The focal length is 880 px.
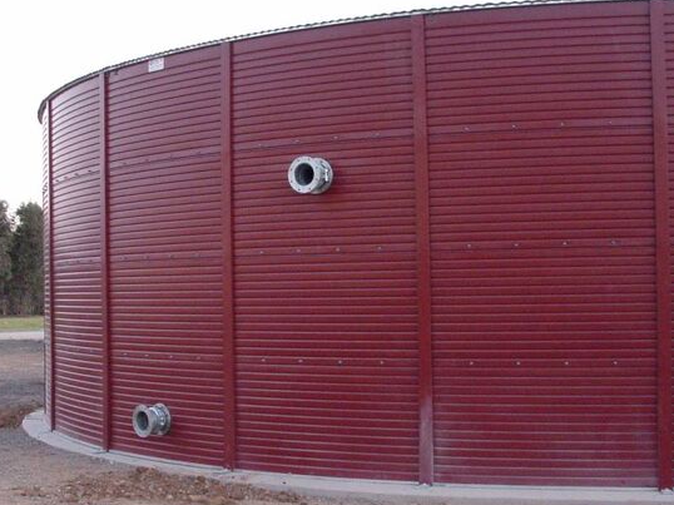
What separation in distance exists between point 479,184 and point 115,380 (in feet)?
17.7

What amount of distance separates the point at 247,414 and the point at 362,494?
5.86 ft

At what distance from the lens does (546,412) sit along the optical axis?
29.6 ft

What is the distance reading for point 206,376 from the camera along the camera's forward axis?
10329 millimetres

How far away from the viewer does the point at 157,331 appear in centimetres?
1083

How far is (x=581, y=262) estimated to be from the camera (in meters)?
9.04

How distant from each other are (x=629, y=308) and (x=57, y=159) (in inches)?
330

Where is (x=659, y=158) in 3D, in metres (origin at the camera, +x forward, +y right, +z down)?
(9.02, 3.21, -0.93)

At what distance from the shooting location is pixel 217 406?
10.2 metres

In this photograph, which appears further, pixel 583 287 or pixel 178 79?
pixel 178 79

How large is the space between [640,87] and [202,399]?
5.89m

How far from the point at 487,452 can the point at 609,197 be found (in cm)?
287

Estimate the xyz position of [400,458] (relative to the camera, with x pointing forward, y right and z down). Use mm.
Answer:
(9313, 663, 2162)

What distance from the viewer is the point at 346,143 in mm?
9684

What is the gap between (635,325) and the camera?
29.5 ft

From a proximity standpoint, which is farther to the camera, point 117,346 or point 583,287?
point 117,346

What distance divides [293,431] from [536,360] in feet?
9.07

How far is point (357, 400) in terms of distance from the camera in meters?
9.50

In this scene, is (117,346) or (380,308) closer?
(380,308)

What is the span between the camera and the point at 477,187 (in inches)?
363

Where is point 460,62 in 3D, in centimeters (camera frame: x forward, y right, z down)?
(935, 128, -199)
